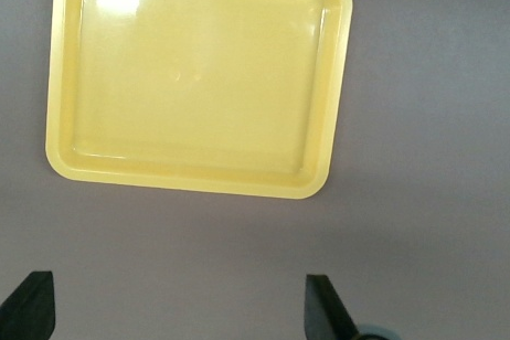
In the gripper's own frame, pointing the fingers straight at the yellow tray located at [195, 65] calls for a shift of 6 millimetres to the left and 93 millimetres up.
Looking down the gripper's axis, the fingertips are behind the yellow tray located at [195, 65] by 361 millimetres.
